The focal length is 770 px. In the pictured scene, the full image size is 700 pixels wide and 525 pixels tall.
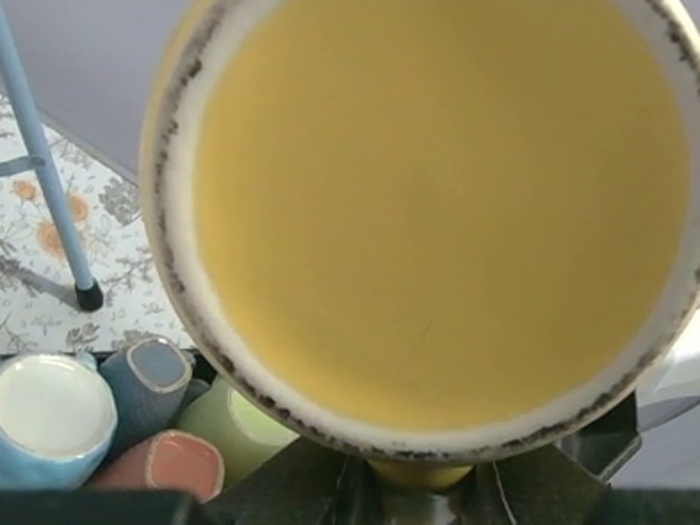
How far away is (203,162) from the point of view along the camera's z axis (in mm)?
76

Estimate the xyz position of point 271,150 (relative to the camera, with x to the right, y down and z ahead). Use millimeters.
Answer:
(-7, -11, 76)

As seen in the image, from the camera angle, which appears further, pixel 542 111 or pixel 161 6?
pixel 161 6

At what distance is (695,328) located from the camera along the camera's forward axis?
35.7cm

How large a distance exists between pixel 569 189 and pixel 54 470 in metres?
0.442

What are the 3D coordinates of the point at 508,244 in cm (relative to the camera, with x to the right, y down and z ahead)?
(1.6, -0.2, 7.6)

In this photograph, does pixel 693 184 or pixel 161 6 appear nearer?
pixel 693 184

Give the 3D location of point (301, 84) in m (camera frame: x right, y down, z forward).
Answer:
(-0.004, -0.017, 0.074)

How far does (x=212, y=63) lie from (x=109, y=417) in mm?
452

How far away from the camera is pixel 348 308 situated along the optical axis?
80 millimetres

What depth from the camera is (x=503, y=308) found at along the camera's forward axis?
78 millimetres

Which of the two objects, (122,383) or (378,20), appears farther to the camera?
(122,383)

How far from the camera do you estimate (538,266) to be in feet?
0.252

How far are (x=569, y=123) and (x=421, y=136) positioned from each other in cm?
1.4

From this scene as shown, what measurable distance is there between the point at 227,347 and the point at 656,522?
2.10 inches

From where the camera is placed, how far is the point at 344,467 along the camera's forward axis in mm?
92

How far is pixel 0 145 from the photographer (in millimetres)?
700

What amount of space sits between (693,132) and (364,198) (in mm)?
33

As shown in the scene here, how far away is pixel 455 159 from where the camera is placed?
7.4cm

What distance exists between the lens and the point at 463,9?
0.070 meters

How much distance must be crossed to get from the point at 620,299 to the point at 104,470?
1.559 ft

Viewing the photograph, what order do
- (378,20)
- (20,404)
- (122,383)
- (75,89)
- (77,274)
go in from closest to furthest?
(378,20) → (20,404) → (122,383) → (77,274) → (75,89)

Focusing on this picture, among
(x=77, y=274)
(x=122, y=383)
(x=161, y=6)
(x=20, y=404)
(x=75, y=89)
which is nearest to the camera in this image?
(x=20, y=404)
